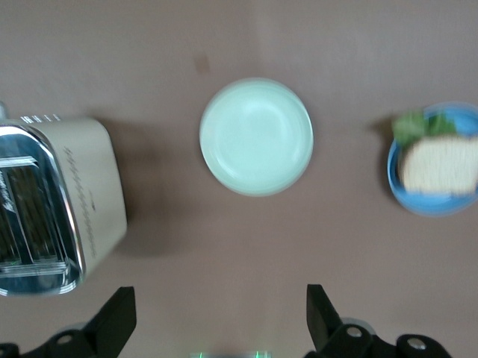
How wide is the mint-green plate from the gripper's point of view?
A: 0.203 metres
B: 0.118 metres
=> A
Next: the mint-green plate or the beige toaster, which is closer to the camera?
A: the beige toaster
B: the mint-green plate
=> A
